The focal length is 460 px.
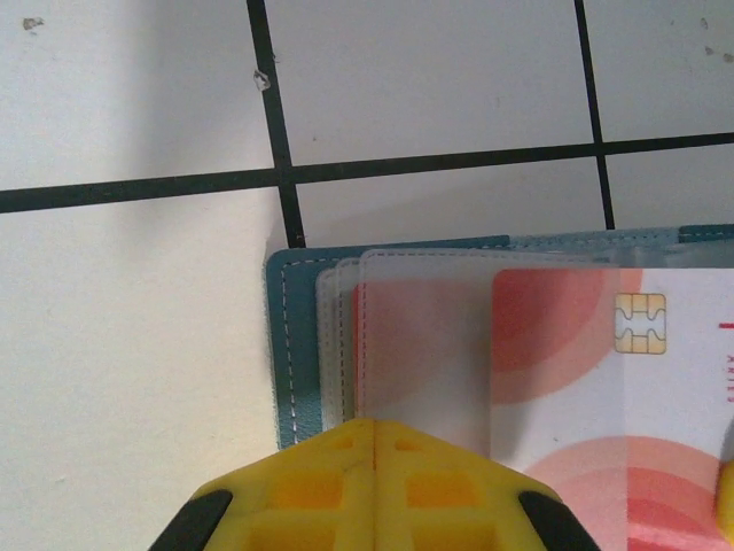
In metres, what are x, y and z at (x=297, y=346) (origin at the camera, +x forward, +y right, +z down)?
(0.097, -0.014, 0.015)

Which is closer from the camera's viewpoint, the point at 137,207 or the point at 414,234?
the point at 137,207

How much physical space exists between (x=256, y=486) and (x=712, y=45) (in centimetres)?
20.7

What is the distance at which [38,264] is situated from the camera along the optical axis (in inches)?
3.21

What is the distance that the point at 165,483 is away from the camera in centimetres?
8.9

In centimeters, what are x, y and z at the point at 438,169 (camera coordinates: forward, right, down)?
(11.6, 1.9, -2.8)

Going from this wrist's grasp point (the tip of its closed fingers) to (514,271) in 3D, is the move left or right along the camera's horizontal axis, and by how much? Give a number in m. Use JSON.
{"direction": "right", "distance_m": 0.029}

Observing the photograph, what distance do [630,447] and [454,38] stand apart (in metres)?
0.105

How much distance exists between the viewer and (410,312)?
0.097m

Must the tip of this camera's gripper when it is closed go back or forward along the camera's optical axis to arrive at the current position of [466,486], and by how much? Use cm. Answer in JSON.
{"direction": "back", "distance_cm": 2.3}

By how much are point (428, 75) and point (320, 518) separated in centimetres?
10.2

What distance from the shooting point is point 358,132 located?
107 millimetres

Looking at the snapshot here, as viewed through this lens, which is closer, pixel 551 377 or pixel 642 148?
pixel 551 377

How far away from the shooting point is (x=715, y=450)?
85mm

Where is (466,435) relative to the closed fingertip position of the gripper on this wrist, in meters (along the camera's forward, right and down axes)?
(0.003, 0.020, -0.001)

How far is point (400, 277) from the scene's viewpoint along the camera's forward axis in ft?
0.319

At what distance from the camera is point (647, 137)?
14.8 cm

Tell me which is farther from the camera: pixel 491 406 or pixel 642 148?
pixel 642 148

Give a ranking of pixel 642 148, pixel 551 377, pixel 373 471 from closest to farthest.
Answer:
pixel 373 471, pixel 551 377, pixel 642 148

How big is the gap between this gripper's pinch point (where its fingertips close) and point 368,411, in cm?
0.7

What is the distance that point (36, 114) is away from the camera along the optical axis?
82 millimetres

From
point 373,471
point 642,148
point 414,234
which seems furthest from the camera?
point 642,148

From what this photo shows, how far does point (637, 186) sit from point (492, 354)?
0.092 metres

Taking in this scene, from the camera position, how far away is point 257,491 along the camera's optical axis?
0.210ft

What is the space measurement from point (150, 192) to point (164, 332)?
0.091 ft

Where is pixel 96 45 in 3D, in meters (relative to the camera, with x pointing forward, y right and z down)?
(0.086, -0.051, -0.044)

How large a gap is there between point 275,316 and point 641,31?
151 mm
